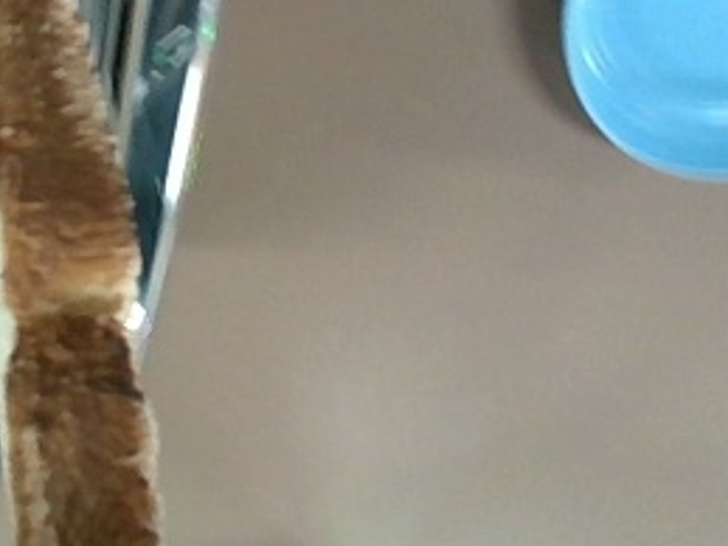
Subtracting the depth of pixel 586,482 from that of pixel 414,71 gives -228 mm.
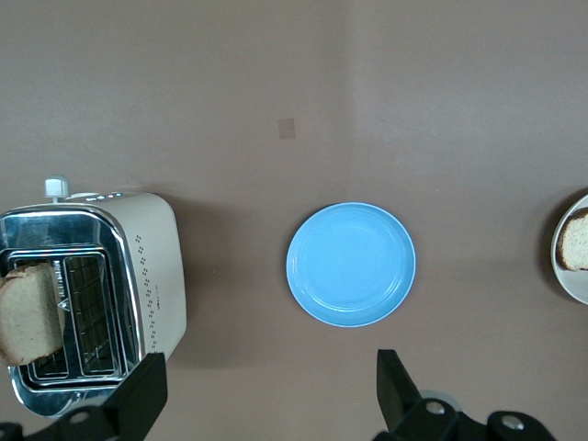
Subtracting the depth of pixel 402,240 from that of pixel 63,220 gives -178 mm.
